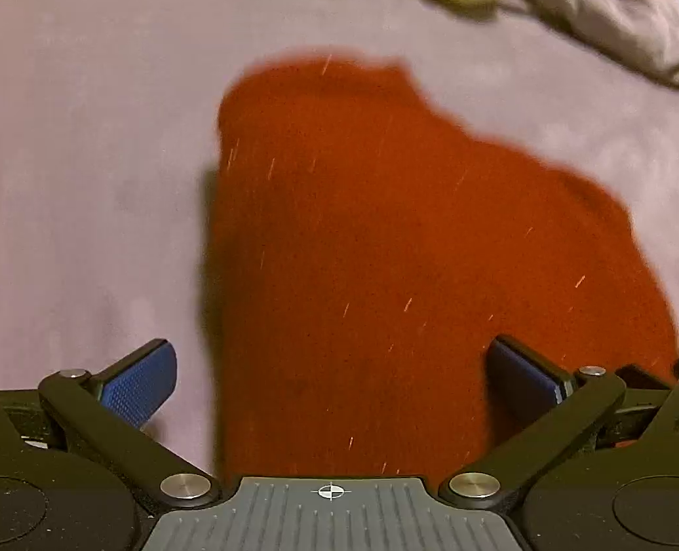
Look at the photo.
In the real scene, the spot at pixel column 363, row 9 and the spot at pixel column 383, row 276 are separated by 403 mm, point to point.
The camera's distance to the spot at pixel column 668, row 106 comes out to 559 mm.
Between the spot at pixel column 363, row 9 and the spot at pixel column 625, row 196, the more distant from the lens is the spot at pixel column 363, row 9.
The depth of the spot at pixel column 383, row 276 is 162 mm.
